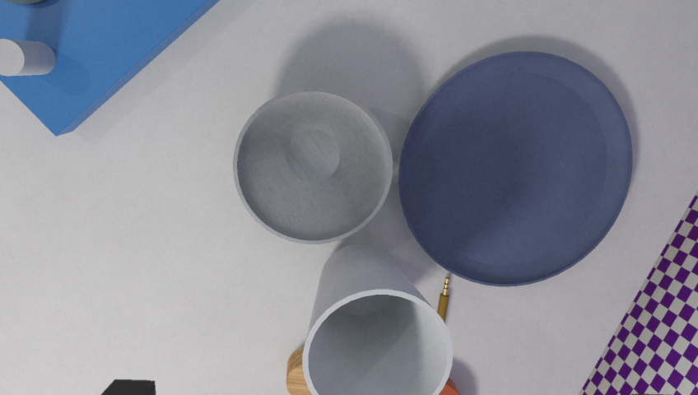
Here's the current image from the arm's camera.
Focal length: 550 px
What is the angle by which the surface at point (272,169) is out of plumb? About 42 degrees
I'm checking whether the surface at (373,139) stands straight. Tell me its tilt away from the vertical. About 25 degrees
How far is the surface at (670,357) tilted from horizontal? About 90 degrees
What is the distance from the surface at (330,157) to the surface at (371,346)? About 0.13 m
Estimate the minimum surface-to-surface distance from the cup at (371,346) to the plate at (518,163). About 0.02 m
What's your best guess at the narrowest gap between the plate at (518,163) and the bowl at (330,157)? About 0.02 m
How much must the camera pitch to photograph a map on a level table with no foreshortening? About 14 degrees
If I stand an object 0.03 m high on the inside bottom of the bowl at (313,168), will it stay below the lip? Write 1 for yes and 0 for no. 1
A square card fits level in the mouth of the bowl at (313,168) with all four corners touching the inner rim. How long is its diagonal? About 0.09 m
